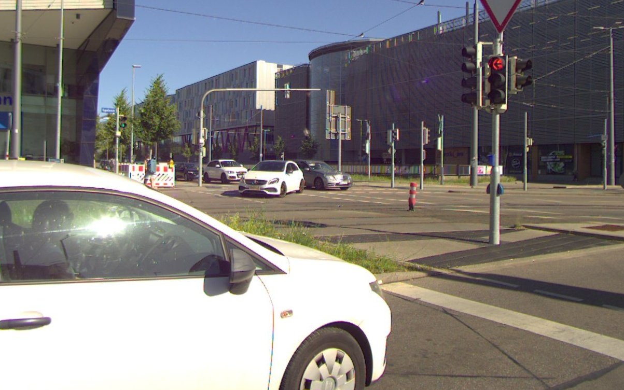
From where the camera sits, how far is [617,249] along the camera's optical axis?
29.3ft

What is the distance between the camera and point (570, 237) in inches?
404

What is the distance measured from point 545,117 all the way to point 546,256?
6700 cm

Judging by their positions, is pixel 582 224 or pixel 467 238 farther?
pixel 582 224

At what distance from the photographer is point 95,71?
2938 centimetres

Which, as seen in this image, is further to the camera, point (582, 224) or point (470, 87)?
point (582, 224)

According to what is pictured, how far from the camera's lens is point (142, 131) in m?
34.0

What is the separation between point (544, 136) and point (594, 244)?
64861 millimetres

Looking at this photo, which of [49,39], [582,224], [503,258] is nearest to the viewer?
[503,258]

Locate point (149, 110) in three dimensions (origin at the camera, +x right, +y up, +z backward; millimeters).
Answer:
(-11377, 5676, -34232)

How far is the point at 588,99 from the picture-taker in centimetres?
6438

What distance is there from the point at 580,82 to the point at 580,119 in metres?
4.29

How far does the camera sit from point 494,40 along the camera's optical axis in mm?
9449

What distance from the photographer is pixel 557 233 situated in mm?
10683

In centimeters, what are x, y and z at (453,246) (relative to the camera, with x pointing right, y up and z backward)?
(227, -78, -878)

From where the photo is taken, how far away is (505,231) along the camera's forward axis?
34.8 ft

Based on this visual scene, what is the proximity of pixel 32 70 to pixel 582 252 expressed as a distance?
36.2 m

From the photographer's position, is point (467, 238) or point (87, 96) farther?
point (87, 96)

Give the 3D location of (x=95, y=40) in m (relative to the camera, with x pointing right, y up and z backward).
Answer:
(-13.59, 9.28, -30.06)

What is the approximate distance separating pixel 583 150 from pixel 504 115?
10.5 metres

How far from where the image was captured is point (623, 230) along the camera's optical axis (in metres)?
10.7

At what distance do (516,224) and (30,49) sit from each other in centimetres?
3042

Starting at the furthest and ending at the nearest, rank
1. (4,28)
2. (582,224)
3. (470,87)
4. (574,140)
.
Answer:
(574,140) > (4,28) > (582,224) > (470,87)
